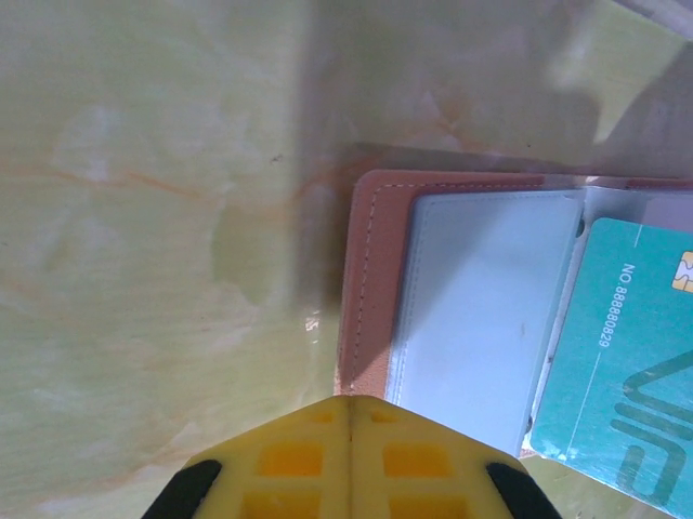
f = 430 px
Q: Calculate the distance from the point at column 493, row 446 to the point at column 543, row 396.
A) 3 millimeters
B) 22 millimeters
C) 11 millimeters
D) 6 millimeters
A: B)
Q: Calculate the distance from the point at column 102, row 386 to the point at column 362, row 84.
A) 161 millimeters
B) 75 millimeters
A: B)
Q: Calculate the distance from the point at column 327, row 464 to the point at column 595, row 359.
A) 396 millimeters
B) 245 millimeters
C) 94 millimeters
D) 151 millimeters
A: C)
Q: Is the point at column 102, row 386 nearer the camera than the point at column 373, row 363 is?
A) Yes
B) No
A: A)
